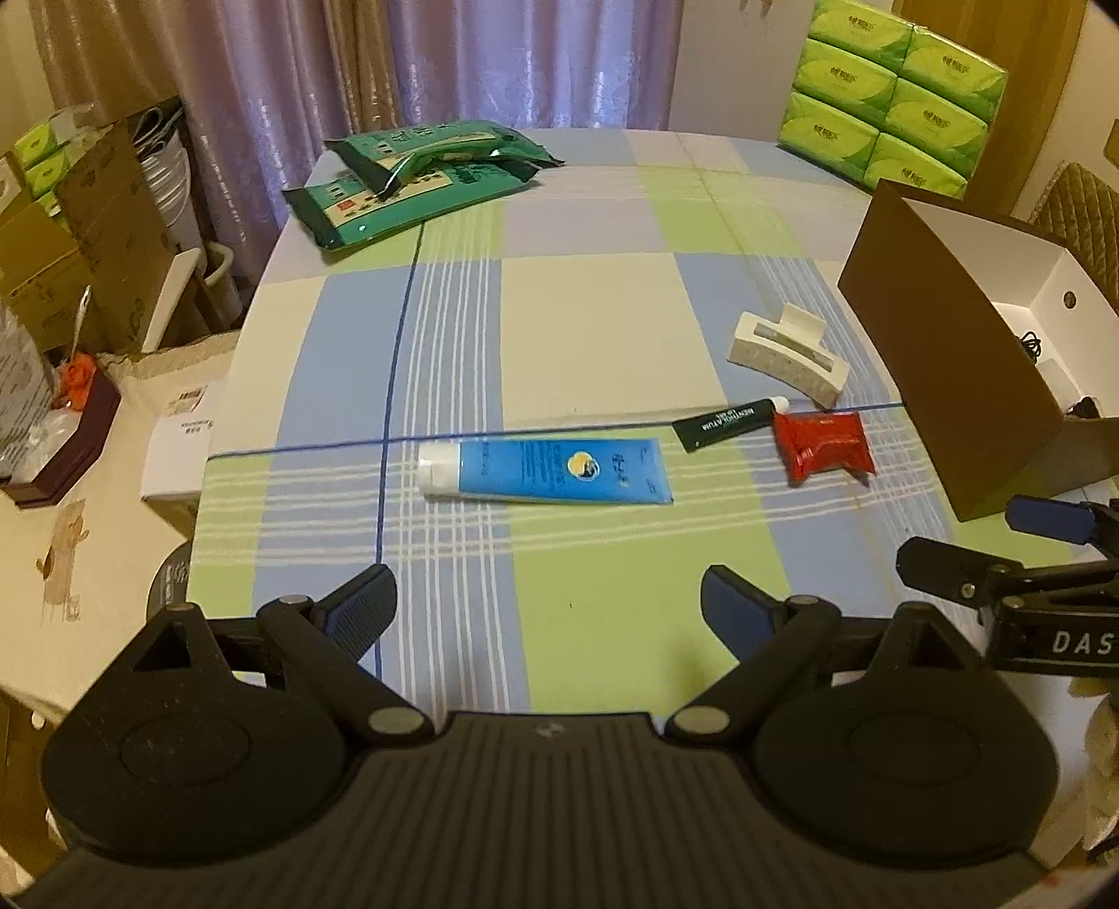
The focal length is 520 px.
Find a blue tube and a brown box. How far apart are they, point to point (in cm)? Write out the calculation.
Blue tube: pixel (480, 468), depth ≈ 27.3 cm
Brown box: pixel (130, 250), depth ≈ 76.2 cm
Difference across the image ≈ 93.1 cm
Depth difference = 76.2 − 27.3 = 48.9 cm
Total distance = √(difference across the image² + depth difference²) = √(93.1² + 48.9²) = 105.2 cm
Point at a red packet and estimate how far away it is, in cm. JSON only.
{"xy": [813, 443], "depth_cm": 29.0}
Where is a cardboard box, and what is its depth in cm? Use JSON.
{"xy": [945, 285], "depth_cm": 27.1}
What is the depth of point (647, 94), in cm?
121.6
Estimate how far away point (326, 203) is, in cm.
41.4
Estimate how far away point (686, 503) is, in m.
0.289
